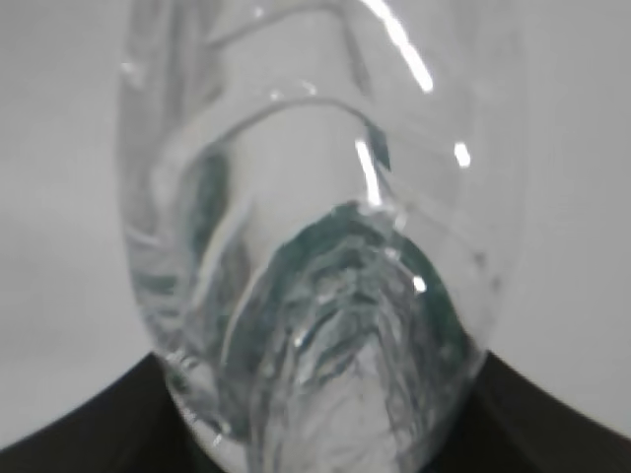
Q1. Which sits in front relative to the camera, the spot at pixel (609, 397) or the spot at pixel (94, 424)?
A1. the spot at pixel (94, 424)

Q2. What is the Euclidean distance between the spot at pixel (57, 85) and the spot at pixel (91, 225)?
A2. 103 millimeters

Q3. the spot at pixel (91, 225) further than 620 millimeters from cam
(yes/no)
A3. no

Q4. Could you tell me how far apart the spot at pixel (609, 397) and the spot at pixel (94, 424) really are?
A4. 351 millimeters

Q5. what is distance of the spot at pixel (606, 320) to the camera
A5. 331 millimeters

